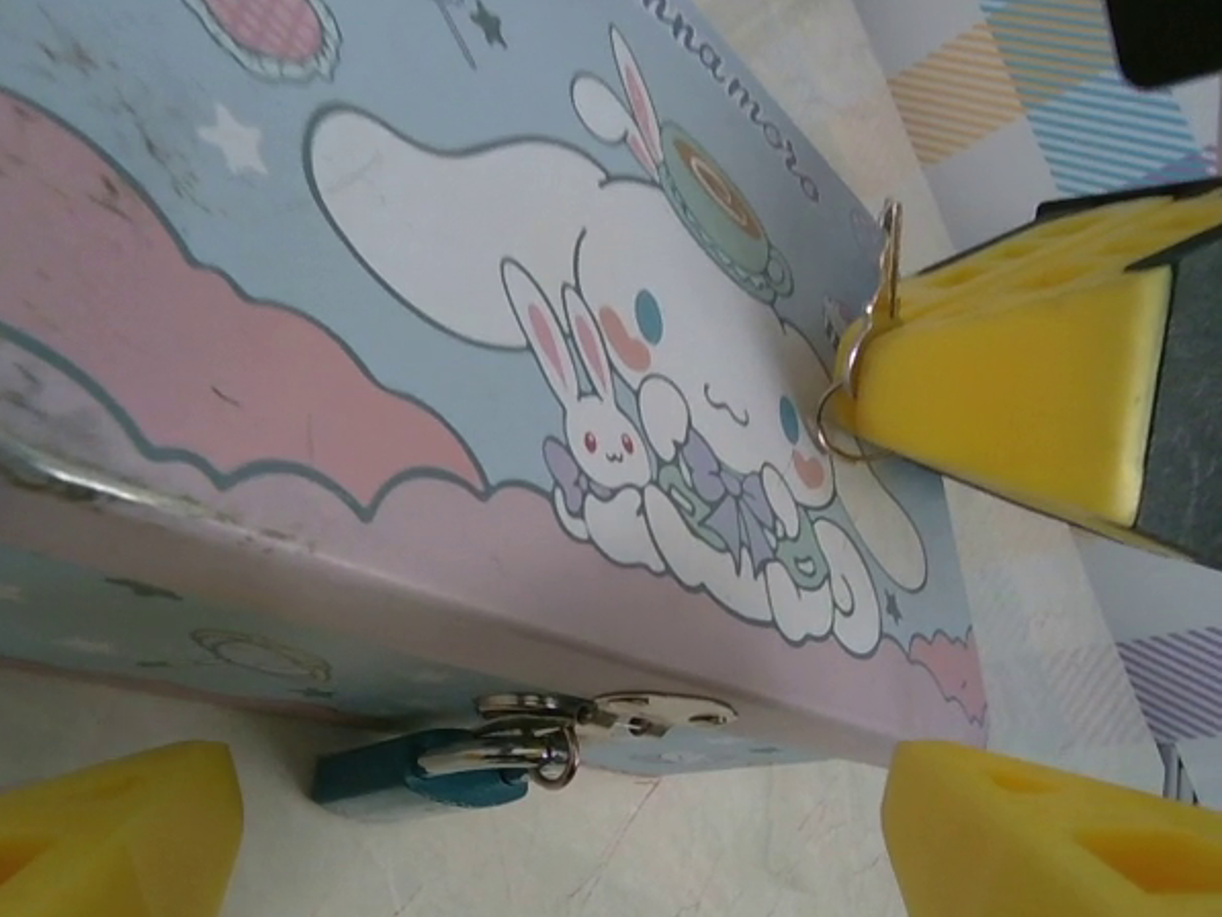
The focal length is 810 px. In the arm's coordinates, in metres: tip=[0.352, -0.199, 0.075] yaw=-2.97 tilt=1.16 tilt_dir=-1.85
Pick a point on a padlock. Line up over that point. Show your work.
Padlock: pixel (406, 766)
Spot straight below the gripper: (342, 821)
Error right in the image ~ 0.001 m
Error up in the image ~ 0.007 m
Image right, in the arm's axes = (cos(yaw), sin(yaw)) = (cos(-2.97), sin(-2.97)) = (-0.985, -0.171)
Image up, in the arm's axes = (-sin(yaw), cos(yaw)) = (0.171, -0.985)
Move = error right * image right + error up * image up = 0.001 * (-0.985, -0.171) + 0.007 * (0.171, -0.985) = (0.000, -0.007) m
Goal = tip + move = (0.352, -0.199) + (0.000, -0.007) = (0.352, -0.206) m
Distance to move = sqrt(0.000**2 + (-0.007)**2) = 0.007 m
Lined up to begin with (within 0.02 m)? 0.007 < 0.02, so yes
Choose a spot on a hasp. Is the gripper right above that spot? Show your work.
Hasp: pixel (629, 713)
Spot straight below the gripper: (342, 821)
Error right in the image ~ 0.010 m
Error up in the image ~ 0.009 m
Image right, in the arm's axes = (cos(yaw), sin(yaw)) = (cos(-2.97), sin(-2.97)) = (-0.985, -0.171)
Image up, in the arm's axes = (-sin(yaw), cos(yaw)) = (0.171, -0.985)
Move = error right * image right + error up * image up = 0.010 * (-0.985, -0.171) + 0.009 * (0.171, -0.985) = (-0.008, -0.011) m
Goal = tip + move = (0.352, -0.199) + (-0.008, -0.011) = (0.344, -0.210) m
Distance to move = sqrt((-0.008)**2 + (-0.011)**2) = 0.014 m
Lined up (within 0.02 m)? 0.014 < 0.02, so yes
